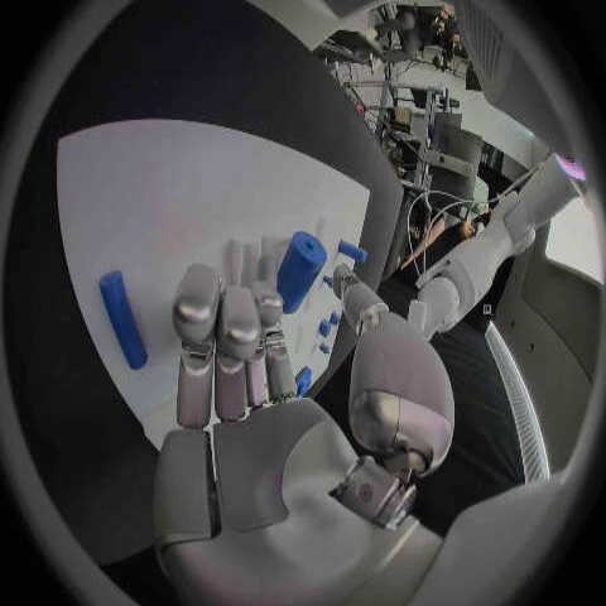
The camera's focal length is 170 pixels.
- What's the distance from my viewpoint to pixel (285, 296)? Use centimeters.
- roughly 15.9 cm
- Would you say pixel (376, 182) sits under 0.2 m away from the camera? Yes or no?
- no
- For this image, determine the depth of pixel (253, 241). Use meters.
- roughly 0.136 m
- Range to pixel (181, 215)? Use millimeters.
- roughly 85 mm
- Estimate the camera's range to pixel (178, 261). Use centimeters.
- roughly 9.4 cm
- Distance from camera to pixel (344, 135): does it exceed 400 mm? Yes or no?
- no
